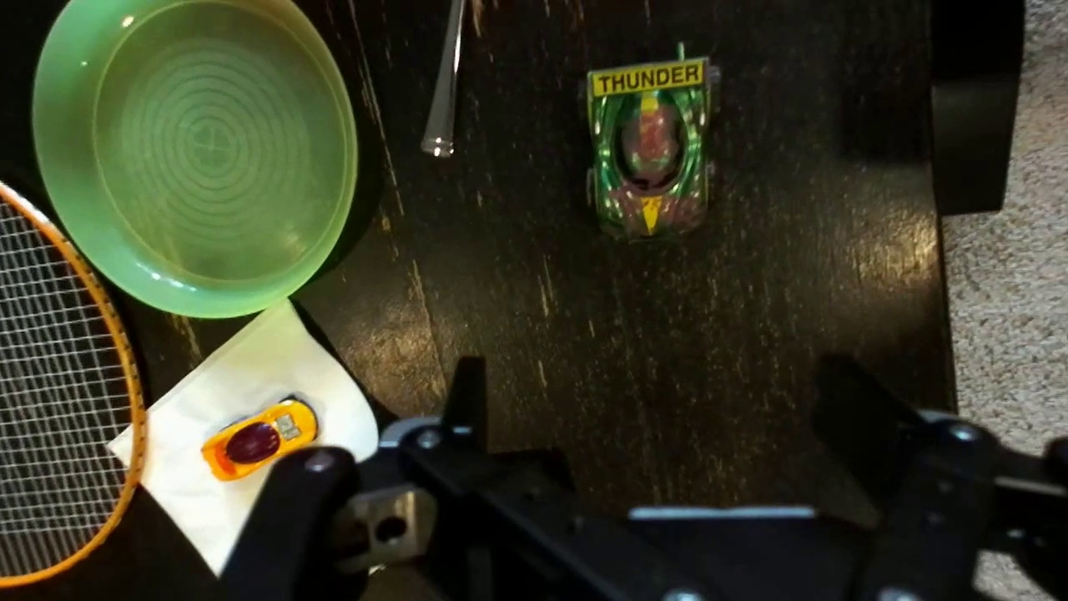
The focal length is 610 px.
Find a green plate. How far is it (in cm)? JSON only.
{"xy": [62, 159], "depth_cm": 34.6}
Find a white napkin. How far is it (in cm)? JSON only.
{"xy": [334, 408], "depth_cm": 36.7}
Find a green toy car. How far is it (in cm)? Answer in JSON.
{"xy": [651, 159], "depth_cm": 26.5}
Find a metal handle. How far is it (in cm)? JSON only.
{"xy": [447, 91], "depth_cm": 31.9}
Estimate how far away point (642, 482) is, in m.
0.347
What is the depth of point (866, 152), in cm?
29.4
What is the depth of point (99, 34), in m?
0.334
